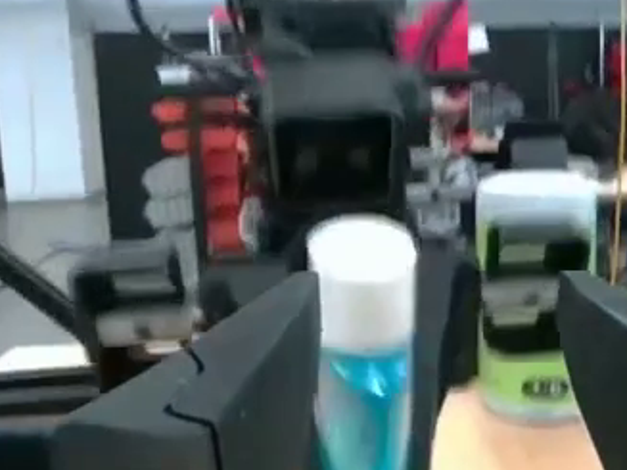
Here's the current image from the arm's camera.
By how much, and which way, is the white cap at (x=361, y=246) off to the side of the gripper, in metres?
0.014 to the left

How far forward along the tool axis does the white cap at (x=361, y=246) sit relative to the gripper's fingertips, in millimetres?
24

